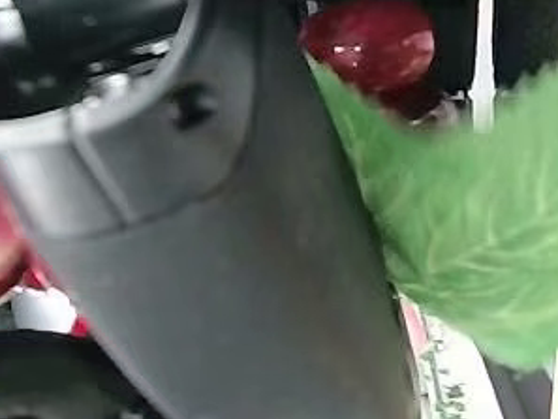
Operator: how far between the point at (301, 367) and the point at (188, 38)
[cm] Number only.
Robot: 4.1
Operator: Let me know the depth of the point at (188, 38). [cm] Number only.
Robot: 5.1
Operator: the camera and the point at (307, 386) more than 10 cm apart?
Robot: no
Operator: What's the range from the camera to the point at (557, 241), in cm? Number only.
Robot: 8.4
